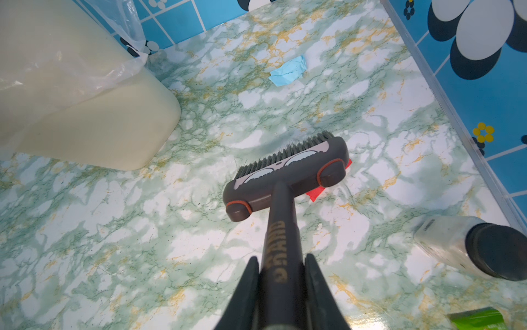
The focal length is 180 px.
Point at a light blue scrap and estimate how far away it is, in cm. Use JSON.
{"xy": [287, 71], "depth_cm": 35.9}
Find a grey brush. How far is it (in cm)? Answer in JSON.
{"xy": [285, 177], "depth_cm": 16.3}
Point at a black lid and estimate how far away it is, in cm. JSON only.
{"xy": [470, 248], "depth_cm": 16.9}
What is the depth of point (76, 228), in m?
0.383
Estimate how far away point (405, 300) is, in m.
0.245
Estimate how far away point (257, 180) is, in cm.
17.1
